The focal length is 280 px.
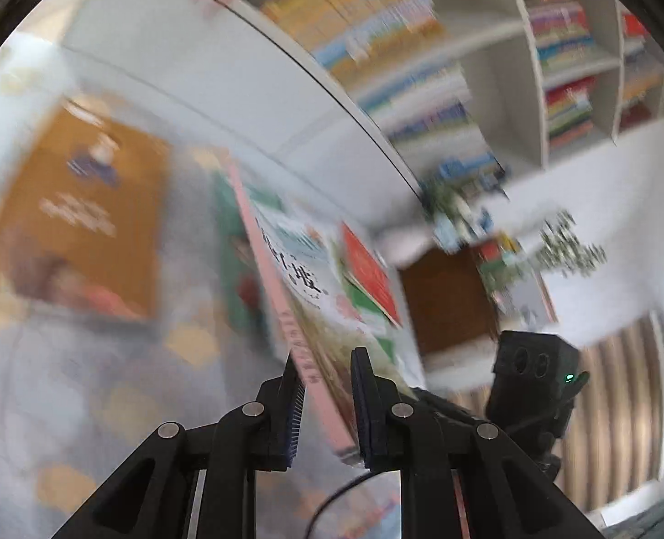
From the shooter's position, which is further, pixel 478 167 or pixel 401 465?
pixel 478 167

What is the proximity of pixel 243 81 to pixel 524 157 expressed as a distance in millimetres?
764

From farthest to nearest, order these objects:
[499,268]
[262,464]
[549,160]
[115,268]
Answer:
[499,268]
[549,160]
[115,268]
[262,464]

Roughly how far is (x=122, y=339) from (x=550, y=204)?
115.8cm

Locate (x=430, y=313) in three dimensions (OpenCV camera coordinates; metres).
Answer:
(0.277, 0.122, 0.746)

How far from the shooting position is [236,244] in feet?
1.052

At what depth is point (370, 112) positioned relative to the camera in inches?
19.47

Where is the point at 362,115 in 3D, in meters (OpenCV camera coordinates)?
(0.055, -0.279, 0.452)

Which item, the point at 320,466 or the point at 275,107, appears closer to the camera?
the point at 320,466

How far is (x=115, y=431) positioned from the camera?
130mm

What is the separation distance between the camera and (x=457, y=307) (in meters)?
0.702

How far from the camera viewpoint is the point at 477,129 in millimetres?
546

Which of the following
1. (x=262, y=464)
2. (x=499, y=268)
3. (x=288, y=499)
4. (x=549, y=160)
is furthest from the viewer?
(x=499, y=268)

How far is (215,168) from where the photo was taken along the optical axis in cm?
34.6

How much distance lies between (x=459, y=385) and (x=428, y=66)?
1897mm

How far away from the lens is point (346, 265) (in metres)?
0.494

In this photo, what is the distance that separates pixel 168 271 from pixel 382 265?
1.908 ft

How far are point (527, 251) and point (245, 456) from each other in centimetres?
121.4

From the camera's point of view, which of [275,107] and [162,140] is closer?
[162,140]

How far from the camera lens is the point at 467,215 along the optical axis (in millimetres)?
644

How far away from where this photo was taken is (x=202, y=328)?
0.239m

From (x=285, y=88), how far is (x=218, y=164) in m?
0.168

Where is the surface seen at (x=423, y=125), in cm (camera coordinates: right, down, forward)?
(20.9, -33.0, 55.7)
